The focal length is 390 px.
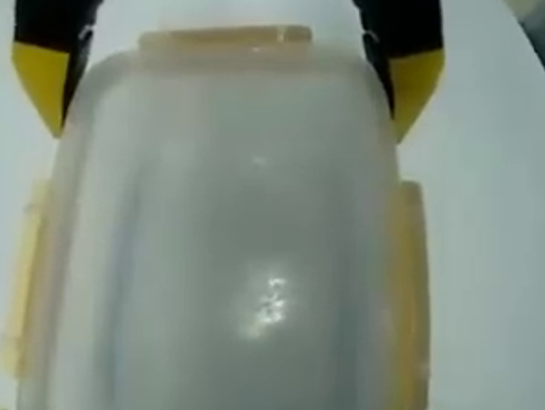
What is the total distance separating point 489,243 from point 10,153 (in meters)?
0.277

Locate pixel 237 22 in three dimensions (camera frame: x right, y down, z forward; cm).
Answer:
(-1.9, -11.8, 23.0)

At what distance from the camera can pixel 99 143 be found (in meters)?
0.125

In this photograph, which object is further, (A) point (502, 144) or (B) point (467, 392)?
(A) point (502, 144)

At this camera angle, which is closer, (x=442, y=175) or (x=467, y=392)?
(x=467, y=392)

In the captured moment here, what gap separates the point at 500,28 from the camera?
0.238 m

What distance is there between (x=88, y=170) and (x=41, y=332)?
0.187 ft

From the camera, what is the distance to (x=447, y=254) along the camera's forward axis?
0.567 ft

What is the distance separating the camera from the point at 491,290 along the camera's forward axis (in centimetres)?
16.6

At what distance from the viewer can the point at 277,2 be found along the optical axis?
23.8cm

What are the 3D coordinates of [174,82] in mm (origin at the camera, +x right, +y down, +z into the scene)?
(-35, -45, 133)

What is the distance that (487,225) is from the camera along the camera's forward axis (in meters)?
0.179

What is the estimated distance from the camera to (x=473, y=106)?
0.677ft

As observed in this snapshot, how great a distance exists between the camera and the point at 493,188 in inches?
7.33

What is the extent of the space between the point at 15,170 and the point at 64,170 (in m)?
0.108

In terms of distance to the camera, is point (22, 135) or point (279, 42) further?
point (22, 135)

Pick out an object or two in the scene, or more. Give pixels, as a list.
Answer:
- clear plastic container (217, 319)
